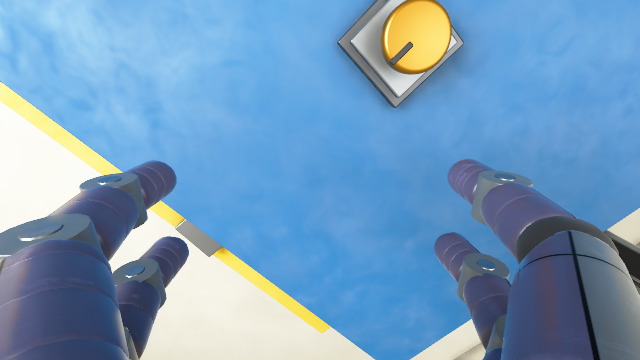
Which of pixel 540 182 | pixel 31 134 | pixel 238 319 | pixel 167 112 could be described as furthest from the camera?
pixel 238 319

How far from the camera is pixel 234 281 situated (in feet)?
4.093

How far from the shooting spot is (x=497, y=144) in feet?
0.944

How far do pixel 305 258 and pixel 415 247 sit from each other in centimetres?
13.1

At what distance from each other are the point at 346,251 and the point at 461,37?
24.6cm

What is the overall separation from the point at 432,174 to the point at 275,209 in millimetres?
174

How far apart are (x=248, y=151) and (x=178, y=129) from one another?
0.229 ft

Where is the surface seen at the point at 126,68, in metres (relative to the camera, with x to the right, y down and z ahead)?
(-0.175, -0.101, 0.252)

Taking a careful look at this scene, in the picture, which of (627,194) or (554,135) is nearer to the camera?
(554,135)

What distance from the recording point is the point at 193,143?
278 mm

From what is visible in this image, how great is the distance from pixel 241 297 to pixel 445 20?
1.341 meters

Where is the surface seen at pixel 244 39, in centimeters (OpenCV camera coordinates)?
(-6.7, -12.4, 24.6)

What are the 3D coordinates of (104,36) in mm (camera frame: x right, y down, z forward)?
(-188, -125, 242)

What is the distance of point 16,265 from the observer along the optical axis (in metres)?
0.060

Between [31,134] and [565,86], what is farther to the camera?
[31,134]

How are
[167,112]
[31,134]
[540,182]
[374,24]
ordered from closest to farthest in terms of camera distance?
[374,24] < [167,112] < [540,182] < [31,134]

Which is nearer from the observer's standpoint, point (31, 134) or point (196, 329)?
point (31, 134)

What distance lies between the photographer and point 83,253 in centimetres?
6.9

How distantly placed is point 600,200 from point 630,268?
472 millimetres

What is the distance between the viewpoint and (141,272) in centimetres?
12.6

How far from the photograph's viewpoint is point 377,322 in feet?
1.213

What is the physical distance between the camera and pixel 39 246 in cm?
6.6

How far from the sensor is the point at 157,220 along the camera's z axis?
1.128m
